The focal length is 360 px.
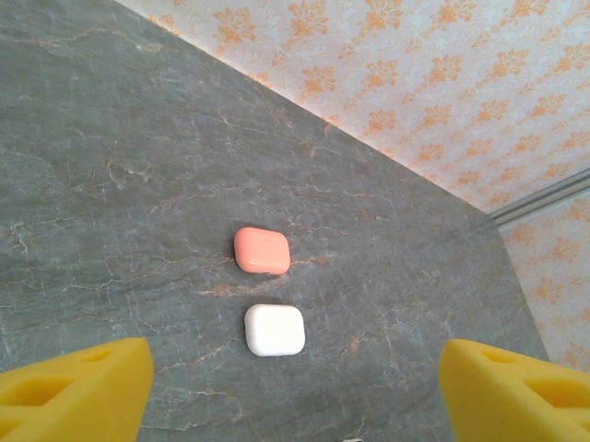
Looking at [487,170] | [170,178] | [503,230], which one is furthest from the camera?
[503,230]

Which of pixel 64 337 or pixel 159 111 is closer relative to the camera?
pixel 64 337

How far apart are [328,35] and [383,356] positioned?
0.414m

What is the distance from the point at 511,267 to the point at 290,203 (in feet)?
2.046

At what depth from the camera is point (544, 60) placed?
53.4cm

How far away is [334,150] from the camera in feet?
1.800

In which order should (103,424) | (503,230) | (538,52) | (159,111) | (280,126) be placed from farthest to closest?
(503,230) → (538,52) → (280,126) → (159,111) → (103,424)

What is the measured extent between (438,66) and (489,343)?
17.51 inches

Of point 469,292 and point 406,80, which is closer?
point 406,80

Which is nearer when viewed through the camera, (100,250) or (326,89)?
(100,250)

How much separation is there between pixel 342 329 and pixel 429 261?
25.3 cm

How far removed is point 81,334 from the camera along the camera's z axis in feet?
0.794

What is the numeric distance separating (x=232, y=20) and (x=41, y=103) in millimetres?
260

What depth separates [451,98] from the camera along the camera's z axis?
58.5cm

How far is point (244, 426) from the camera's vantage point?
283 mm

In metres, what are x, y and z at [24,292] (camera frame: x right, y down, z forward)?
(-0.172, 0.046, 0.233)

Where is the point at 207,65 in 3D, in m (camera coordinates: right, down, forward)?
(-0.103, -0.195, 0.451)

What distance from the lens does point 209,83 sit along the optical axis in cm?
43.8

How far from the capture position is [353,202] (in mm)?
519

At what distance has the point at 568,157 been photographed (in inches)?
28.87

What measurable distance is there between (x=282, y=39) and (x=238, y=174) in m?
0.213

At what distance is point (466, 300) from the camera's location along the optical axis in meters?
0.601

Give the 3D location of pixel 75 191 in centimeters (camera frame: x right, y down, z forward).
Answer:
(-16.8, -2.4, 28.1)
